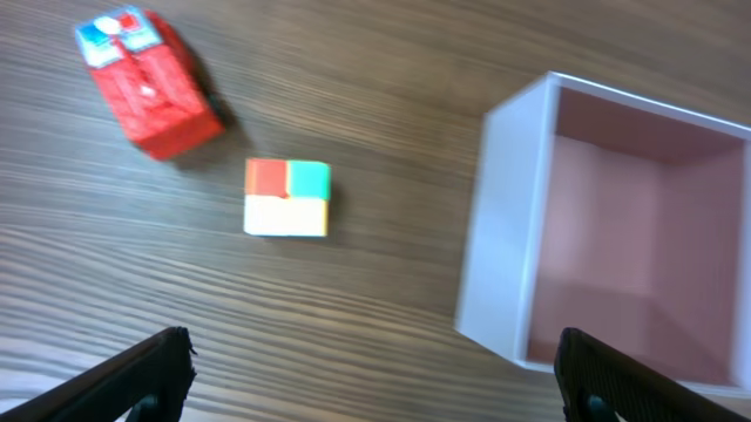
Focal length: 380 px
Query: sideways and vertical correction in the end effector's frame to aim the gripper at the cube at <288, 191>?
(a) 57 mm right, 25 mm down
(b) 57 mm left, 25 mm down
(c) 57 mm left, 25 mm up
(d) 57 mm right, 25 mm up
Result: b
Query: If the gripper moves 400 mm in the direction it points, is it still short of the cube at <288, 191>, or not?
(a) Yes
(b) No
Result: b
